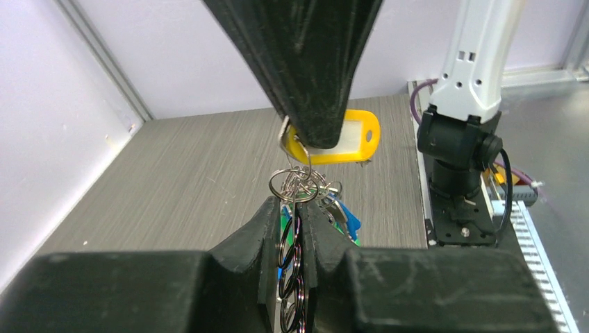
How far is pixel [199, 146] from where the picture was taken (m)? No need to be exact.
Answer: Approximately 0.69m
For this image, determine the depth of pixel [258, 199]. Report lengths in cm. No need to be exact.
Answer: Approximately 53cm
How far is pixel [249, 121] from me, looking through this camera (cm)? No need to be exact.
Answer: Approximately 72cm
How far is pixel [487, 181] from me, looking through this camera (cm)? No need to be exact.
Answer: Approximately 45cm
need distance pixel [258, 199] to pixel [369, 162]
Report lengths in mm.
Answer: Approximately 208mm
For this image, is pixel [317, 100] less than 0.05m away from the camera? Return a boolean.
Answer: False
